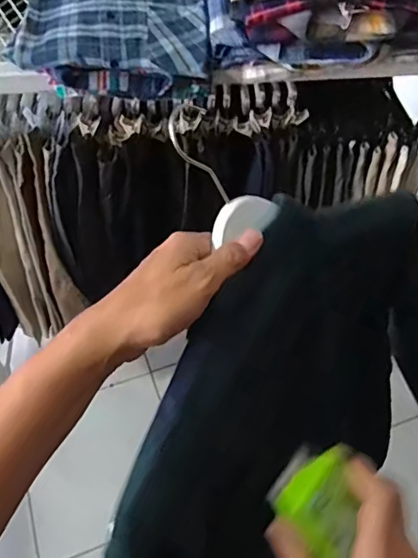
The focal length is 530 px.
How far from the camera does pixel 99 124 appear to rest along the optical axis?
877 millimetres

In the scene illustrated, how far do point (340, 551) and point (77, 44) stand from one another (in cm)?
64.6

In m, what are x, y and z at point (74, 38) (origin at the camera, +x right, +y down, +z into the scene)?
(-0.181, -0.323, 0.694)

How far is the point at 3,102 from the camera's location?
874 mm

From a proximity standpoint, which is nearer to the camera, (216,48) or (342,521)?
(342,521)

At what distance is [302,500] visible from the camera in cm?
36.7

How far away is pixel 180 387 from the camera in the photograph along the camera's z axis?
15.28 inches

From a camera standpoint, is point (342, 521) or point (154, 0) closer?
point (342, 521)

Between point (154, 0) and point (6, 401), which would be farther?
point (154, 0)

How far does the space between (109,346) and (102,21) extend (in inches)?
22.13

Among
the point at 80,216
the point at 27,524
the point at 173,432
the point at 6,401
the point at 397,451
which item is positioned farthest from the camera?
the point at 397,451

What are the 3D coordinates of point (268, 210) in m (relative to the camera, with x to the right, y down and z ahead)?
(0.046, -0.054, 0.417)

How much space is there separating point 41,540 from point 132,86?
115.1 cm

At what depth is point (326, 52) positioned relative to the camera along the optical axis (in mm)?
693

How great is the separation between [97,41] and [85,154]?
0.224m

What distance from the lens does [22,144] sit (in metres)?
0.860

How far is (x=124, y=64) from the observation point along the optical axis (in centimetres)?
70.5

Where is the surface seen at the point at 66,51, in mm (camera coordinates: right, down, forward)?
(-192, -306, 696)

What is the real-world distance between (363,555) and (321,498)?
1.80 inches

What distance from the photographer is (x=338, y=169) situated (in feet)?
3.075

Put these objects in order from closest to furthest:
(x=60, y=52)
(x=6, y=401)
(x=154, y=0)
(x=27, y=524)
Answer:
(x=6, y=401) → (x=60, y=52) → (x=154, y=0) → (x=27, y=524)

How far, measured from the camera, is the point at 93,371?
357mm

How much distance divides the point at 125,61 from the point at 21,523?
116.0 centimetres
